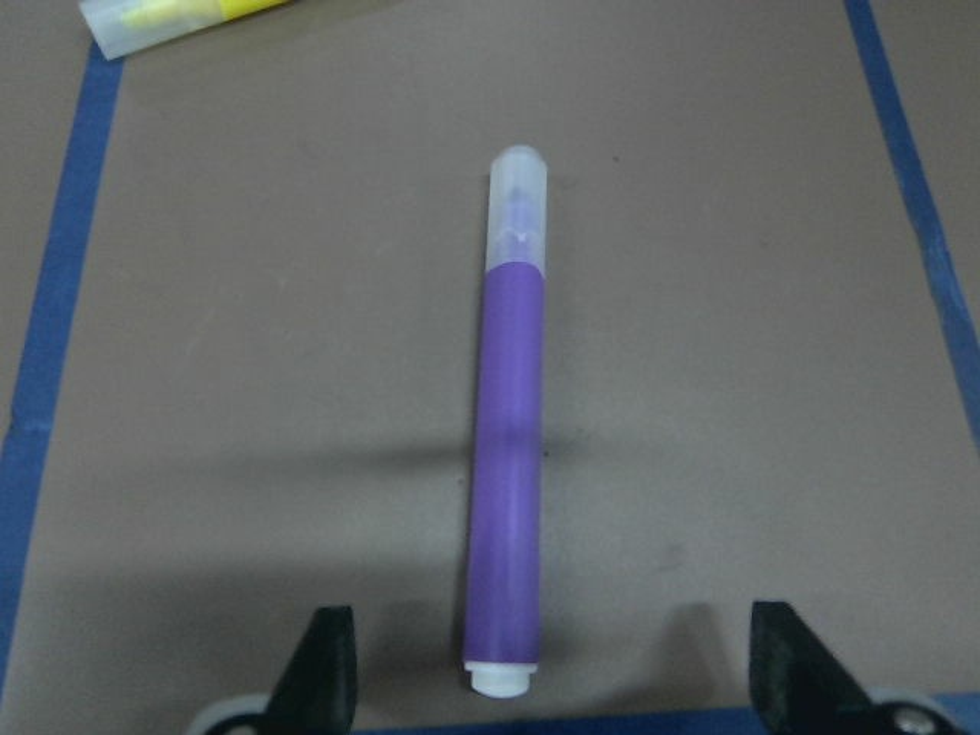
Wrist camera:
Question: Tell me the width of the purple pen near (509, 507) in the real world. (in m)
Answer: The purple pen near (509, 507): about 0.016 meters.

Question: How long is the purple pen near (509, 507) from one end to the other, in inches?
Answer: around 5.6 inches

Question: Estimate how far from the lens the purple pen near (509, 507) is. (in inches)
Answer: About 6.4 inches from the camera.

